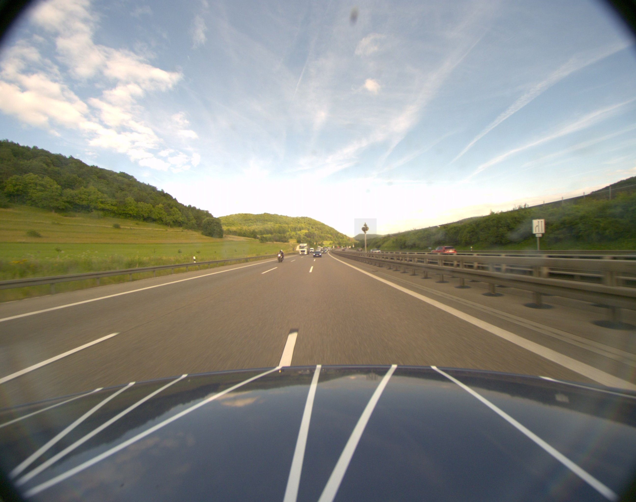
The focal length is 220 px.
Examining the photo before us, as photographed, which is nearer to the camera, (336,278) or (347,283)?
(347,283)

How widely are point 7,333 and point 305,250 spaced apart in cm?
7221

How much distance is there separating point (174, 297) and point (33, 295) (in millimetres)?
6430

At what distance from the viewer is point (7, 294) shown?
8806 millimetres

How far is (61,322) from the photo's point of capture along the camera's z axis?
19.0ft

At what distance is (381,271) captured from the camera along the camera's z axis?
15.6 metres

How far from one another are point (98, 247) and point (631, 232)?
113482mm

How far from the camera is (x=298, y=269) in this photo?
19494 millimetres

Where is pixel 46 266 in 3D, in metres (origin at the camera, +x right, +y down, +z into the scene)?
(-17.47, 0.83, 14.32)

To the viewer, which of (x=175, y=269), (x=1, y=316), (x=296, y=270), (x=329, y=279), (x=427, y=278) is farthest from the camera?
(x=175, y=269)

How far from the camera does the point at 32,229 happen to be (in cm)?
7324

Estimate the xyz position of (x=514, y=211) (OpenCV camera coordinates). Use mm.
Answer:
(31433, -6796, 36011)

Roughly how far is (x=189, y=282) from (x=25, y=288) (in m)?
5.76

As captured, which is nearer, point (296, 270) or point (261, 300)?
point (261, 300)

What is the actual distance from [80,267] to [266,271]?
12.4 metres

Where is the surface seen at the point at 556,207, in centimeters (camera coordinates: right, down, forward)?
(3673, -722, 3463)

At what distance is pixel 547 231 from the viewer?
27093 millimetres

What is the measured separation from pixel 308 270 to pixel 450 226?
4798 cm

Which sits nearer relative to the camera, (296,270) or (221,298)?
(221,298)

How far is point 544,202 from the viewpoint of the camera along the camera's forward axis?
111 feet

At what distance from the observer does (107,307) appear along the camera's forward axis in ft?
23.9

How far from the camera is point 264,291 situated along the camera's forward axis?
9.41m

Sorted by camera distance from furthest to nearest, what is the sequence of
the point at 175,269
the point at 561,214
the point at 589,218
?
the point at 561,214 → the point at 589,218 → the point at 175,269
